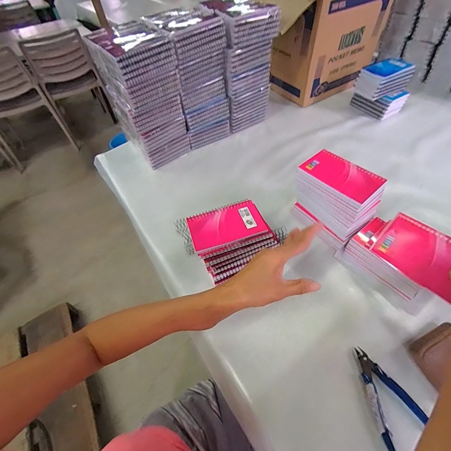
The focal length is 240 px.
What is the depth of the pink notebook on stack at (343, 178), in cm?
43.4
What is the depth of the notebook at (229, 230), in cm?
44.0
